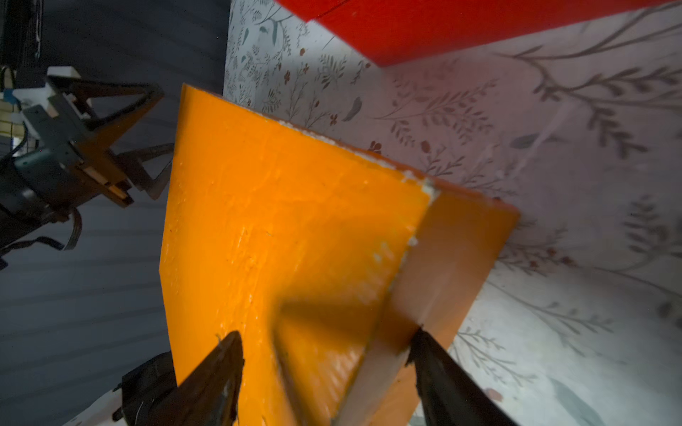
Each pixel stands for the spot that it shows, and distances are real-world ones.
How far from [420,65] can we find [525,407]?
0.700 ft

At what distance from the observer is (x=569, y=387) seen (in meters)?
0.12

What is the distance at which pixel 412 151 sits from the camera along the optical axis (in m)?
0.19

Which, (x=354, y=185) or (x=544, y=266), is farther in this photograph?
(x=544, y=266)

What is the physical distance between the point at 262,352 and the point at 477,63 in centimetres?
19.8

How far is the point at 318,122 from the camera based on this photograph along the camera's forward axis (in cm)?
27.8

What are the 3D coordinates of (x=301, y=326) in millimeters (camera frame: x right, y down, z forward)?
(-11, 40, 86)

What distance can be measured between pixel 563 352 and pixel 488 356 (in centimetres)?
3.5

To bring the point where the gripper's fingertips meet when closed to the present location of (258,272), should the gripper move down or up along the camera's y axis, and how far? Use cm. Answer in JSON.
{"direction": "up", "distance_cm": 2.3}

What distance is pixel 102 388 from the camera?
1.637 ft

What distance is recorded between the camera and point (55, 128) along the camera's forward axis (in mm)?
200

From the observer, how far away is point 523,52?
0.446 ft

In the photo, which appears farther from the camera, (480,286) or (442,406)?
(480,286)

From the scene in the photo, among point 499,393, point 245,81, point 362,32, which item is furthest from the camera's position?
point 245,81

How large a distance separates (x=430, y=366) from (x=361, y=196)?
0.06 metres

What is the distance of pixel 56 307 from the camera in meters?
0.44

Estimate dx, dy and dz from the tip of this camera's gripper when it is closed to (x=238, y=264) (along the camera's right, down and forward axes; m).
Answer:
(-0.050, -0.023, 0.034)

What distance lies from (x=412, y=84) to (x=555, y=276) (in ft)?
0.49

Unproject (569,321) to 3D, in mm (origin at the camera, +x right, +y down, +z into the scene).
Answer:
(118, 52, 117)

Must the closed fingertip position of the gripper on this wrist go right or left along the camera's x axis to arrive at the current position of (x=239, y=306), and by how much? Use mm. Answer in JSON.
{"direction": "left", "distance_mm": 48}

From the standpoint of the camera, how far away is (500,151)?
0.466ft

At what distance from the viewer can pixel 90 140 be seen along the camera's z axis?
200mm

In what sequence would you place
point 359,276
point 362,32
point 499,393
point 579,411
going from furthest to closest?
point 362,32 > point 499,393 > point 579,411 > point 359,276

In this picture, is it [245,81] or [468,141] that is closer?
[468,141]

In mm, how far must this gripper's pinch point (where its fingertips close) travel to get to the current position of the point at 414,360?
34

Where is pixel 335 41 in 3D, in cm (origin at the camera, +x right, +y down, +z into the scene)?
(0.5, -17.1, 26.2)

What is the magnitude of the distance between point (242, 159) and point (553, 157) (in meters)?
0.17
